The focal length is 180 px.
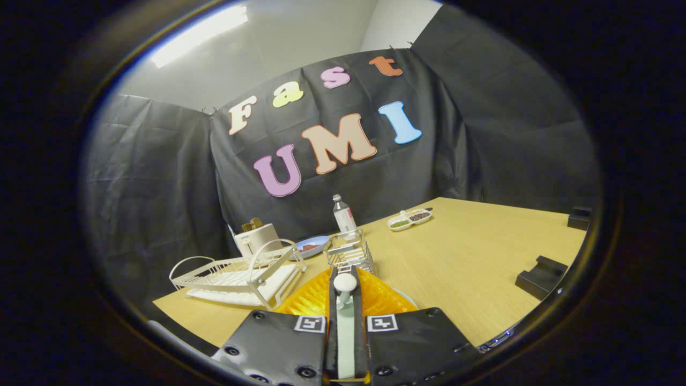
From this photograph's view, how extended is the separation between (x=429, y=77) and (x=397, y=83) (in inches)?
8.43

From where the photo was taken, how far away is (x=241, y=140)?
979 mm

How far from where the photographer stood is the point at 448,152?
807 mm

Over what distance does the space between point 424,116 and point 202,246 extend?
1.48 meters

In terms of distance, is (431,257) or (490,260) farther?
(431,257)

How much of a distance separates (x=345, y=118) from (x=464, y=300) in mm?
1038

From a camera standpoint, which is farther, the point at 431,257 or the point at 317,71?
the point at 317,71

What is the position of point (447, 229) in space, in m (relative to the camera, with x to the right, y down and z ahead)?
(0.267, 0.090, 0.412)

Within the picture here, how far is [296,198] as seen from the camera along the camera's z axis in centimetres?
100.0

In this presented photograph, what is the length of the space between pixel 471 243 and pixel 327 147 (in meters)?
0.87

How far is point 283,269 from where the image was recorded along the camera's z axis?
0.44 meters

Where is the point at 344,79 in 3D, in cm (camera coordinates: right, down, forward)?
(-2.1, -91.9, 89.7)

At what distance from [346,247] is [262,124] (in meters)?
1.11

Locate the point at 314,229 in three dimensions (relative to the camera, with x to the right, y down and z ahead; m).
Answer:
(-0.199, 0.201, 1.011)

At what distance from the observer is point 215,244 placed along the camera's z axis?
0.79 metres

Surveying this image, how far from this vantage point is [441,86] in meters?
0.72

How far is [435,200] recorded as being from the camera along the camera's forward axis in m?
0.79

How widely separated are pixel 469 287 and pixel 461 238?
0.603ft

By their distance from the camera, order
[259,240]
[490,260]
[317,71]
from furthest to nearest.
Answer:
[317,71] → [259,240] → [490,260]

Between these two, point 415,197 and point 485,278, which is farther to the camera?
point 415,197

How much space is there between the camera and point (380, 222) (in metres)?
0.74

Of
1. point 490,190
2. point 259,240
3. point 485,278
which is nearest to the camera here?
point 485,278

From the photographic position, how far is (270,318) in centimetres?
6.0
